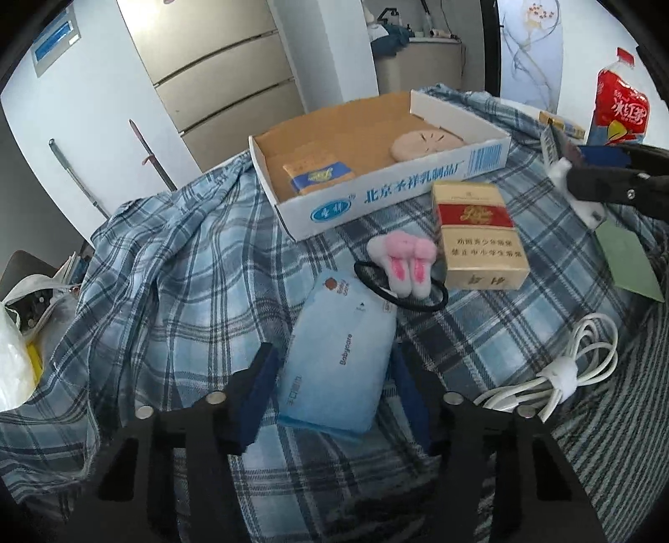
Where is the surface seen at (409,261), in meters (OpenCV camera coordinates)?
(0.043, -0.011, 0.142)

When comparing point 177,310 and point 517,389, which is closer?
point 517,389

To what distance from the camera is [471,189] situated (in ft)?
0.552

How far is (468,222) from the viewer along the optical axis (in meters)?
0.150

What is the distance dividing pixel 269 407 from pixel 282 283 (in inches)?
3.40

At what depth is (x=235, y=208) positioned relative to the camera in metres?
0.247

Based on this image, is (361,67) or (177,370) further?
(361,67)

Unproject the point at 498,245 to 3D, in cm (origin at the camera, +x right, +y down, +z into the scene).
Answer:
(10.2, -2.3, 13.6)

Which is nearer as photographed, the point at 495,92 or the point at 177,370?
the point at 177,370

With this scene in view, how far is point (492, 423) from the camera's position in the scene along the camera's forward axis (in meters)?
0.060

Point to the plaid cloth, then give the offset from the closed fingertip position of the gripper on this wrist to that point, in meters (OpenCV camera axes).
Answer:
(167, 259), offset (-0.163, -0.056, 0.082)

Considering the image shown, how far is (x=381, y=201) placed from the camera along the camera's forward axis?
0.196 meters

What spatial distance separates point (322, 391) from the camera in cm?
10.3

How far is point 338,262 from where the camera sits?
0.586 feet

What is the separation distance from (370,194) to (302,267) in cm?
7.5

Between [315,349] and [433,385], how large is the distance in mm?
54

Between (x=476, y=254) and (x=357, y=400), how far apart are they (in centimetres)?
10.6

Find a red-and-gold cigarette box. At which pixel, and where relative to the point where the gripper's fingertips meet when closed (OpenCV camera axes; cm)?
[481,238], offset (9.2, -6.2, 1.1)

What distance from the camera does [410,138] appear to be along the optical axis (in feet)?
0.794
